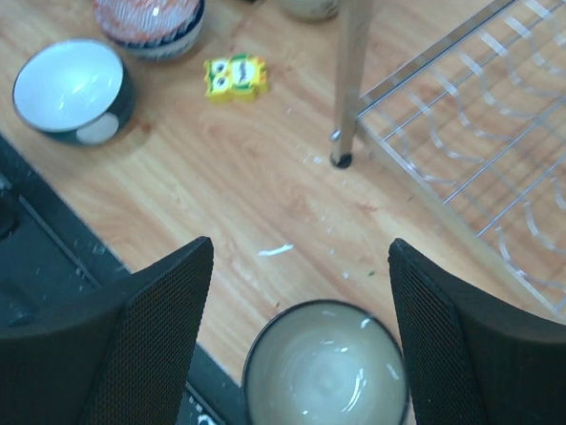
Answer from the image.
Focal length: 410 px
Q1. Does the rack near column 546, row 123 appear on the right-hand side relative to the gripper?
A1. Yes.

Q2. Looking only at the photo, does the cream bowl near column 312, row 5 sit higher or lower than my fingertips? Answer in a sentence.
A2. In the photo, the cream bowl near column 312, row 5 appears higher than the fingertips.

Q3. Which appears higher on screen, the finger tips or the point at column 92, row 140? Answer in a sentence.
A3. The point at column 92, row 140 is higher in the picture.

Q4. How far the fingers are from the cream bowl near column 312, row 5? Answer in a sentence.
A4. From the fingertips, the distance to the cream bowl near column 312, row 5 comes to 39.0 centimeters.

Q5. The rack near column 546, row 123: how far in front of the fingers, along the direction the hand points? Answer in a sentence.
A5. The axial distance from the jaws to the rack near column 546, row 123 is 27.0 centimeters.

